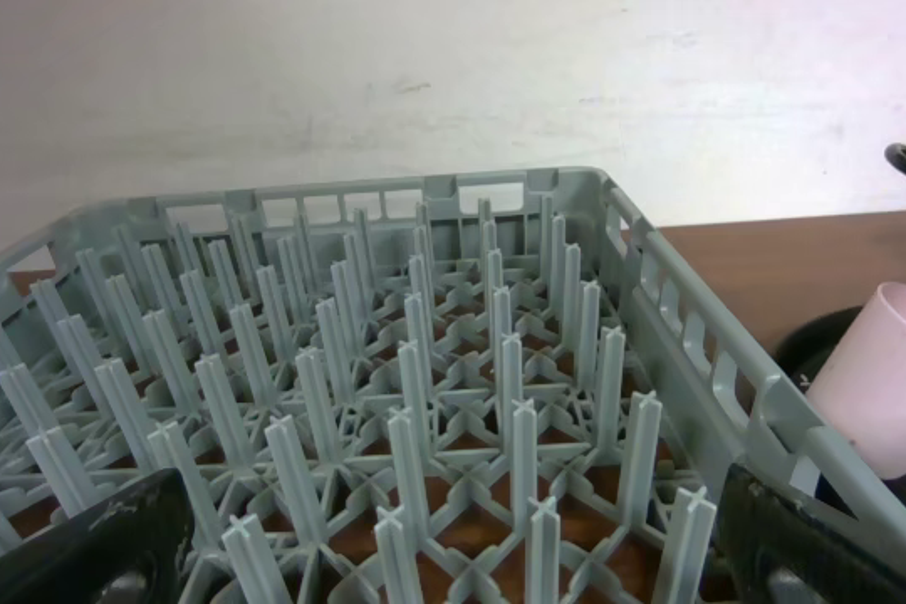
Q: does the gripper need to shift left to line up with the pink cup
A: no
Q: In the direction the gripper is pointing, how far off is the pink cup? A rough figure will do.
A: Approximately 5 inches.
